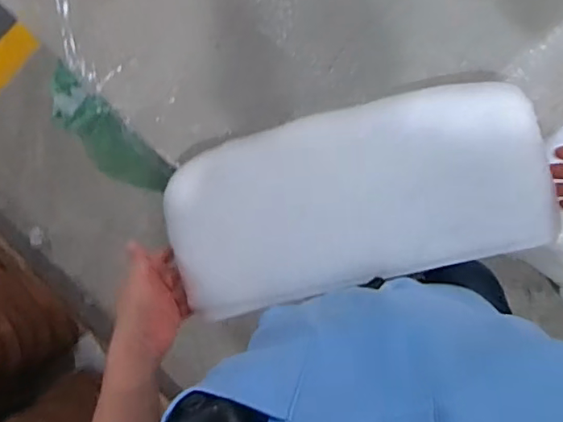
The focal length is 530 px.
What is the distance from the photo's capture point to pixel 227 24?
29.10 inches

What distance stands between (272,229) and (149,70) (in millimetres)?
298

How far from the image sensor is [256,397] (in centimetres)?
30.8

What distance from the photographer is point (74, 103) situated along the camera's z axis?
87.9 centimetres

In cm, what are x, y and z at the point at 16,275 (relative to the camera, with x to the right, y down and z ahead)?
(-70.5, 17.2, 140.8)

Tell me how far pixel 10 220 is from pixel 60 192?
6.26 inches

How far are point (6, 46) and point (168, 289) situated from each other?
1265 millimetres

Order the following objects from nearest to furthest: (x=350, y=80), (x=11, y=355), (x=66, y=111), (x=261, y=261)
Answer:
1. (x=261, y=261)
2. (x=350, y=80)
3. (x=66, y=111)
4. (x=11, y=355)

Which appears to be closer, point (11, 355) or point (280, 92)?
point (280, 92)

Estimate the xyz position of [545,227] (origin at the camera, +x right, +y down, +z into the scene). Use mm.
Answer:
(300, 19, 611)

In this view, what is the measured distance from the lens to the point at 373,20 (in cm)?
71.8

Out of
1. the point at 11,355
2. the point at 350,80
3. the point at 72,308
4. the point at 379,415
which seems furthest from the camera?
the point at 72,308

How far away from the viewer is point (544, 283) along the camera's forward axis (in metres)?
1.38

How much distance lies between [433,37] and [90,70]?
473 mm

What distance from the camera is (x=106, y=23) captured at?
2.439 ft

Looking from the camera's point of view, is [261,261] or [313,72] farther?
[313,72]

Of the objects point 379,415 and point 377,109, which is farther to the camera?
point 377,109

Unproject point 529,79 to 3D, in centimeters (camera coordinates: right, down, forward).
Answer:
(32.2, -17.1, 69.9)

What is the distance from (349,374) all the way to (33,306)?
1.24 metres

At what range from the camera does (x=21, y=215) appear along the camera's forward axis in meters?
1.53

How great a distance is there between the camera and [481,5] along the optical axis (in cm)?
70.0

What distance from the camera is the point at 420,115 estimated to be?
0.66m

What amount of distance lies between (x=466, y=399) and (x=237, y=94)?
1.782ft
